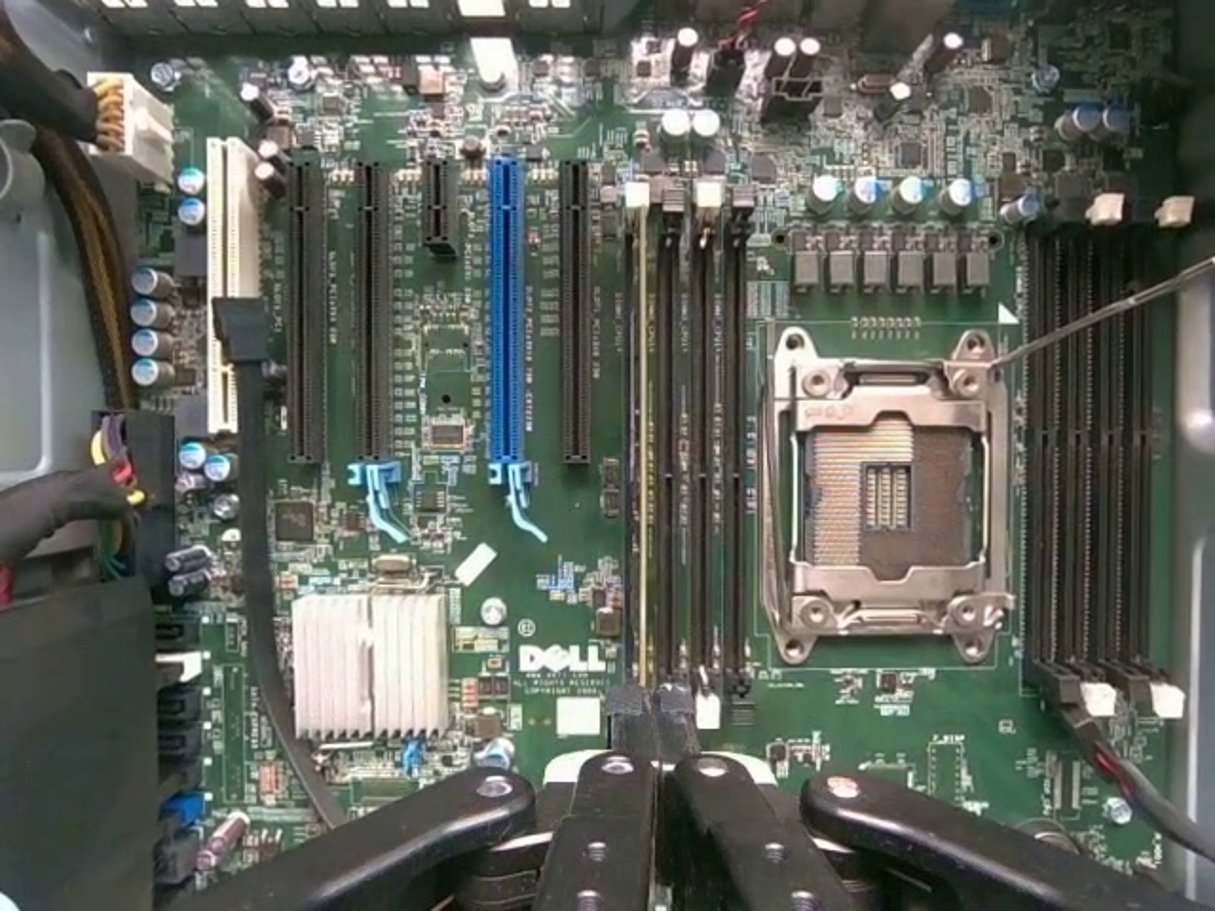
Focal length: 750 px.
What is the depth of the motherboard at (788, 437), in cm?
23.1
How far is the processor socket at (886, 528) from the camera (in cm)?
22.8
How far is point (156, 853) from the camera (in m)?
0.216
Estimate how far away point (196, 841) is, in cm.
22.8
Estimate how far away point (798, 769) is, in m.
0.232
